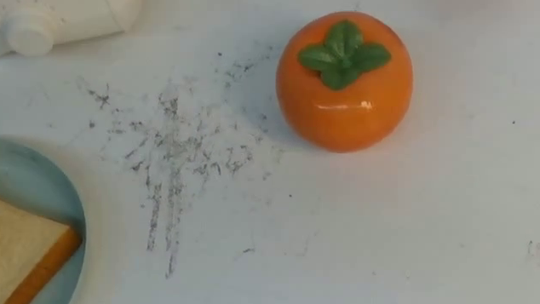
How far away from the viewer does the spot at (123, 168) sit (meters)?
Roughly 0.499m.

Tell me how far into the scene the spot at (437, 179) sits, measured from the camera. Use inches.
Roughly 18.0in.

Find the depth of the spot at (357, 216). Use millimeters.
Roughly 451mm.

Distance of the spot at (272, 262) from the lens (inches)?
Roughly 17.4in.

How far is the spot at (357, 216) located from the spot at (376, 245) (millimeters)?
Roughly 23mm.

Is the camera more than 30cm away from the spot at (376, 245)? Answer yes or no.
Yes.

